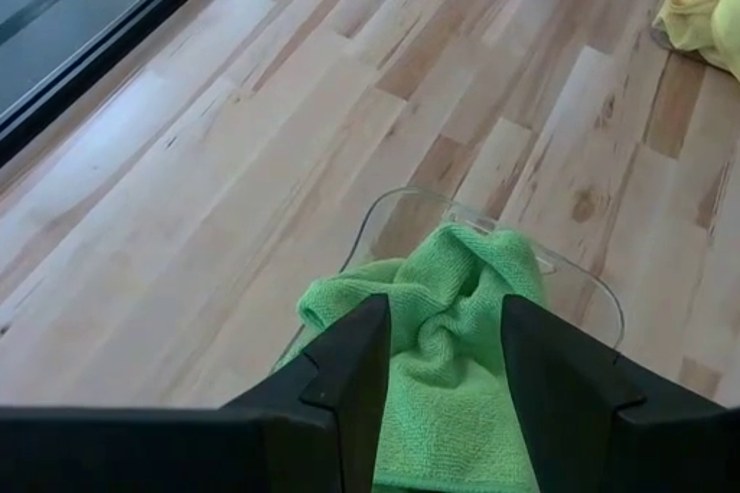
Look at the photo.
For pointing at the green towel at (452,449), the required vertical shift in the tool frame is down.
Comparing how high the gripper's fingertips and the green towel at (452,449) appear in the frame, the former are higher.
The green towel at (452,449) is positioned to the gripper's right.
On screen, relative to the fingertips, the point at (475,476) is lower.
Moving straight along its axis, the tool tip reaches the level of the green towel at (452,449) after 0.086 m.
